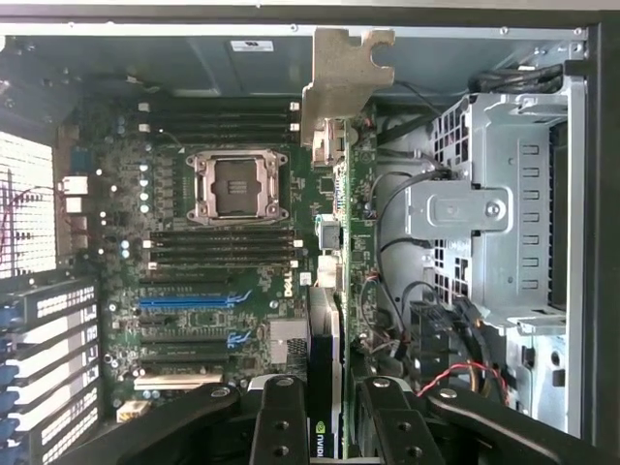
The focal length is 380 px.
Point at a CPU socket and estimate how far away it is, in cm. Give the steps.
Pixel: (235, 186)
Endpoints: (195, 188), (278, 186)
Size in the image = √((278 - 195)² + (188 - 186)²) = 83 px
Physical size ≈ 8.4 cm
Distance = focal length × physical size / size in the image = 380 × 8.4 / 83 = 38.5 cm
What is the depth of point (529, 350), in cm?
30.9
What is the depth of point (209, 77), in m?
0.34
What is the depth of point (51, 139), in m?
0.34
